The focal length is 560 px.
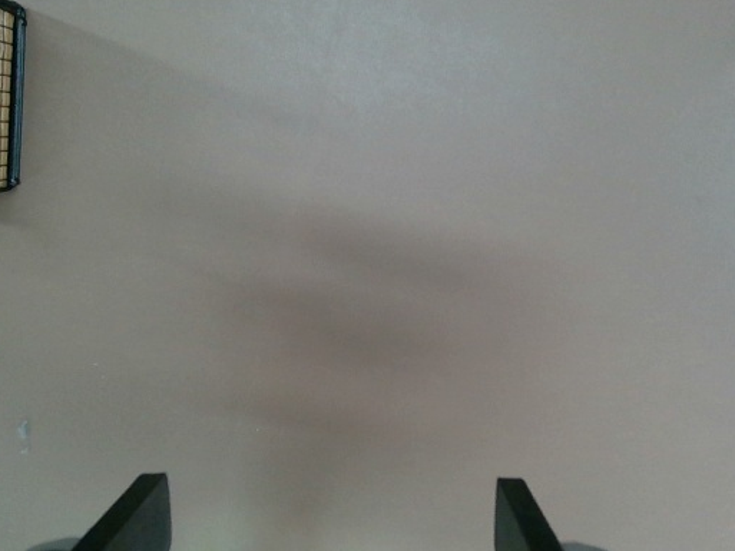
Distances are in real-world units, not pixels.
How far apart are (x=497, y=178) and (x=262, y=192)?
22.1cm

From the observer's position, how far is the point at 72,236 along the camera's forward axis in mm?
529

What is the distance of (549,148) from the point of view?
1.693ft

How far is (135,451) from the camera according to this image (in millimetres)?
592

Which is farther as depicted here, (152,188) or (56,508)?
(56,508)

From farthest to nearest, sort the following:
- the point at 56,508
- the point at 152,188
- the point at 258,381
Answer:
the point at 56,508 → the point at 258,381 → the point at 152,188

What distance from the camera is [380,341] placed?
0.563 metres

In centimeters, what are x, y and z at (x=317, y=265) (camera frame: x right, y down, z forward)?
(-4.9, -1.0, 54.1)

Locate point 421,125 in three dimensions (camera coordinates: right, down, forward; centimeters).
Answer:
(5.0, -13.7, 50.8)

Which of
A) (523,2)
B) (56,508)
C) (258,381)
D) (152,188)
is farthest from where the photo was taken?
(56,508)

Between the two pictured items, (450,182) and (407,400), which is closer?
(450,182)

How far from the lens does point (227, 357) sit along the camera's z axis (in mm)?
564

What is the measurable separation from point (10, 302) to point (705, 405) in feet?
2.400

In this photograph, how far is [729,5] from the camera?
486 millimetres

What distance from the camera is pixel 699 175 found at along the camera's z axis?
526 mm

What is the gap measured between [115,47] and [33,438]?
0.408 m

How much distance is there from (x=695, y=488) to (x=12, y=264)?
769 mm

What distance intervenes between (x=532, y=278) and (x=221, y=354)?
0.322m

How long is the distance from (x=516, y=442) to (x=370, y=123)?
37.1 centimetres

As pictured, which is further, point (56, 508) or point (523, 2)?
point (56, 508)

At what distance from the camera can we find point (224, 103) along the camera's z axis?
1.640 feet

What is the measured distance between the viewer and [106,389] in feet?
1.876

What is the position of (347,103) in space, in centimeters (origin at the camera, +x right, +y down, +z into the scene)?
(-1.8, -15.4, 50.1)
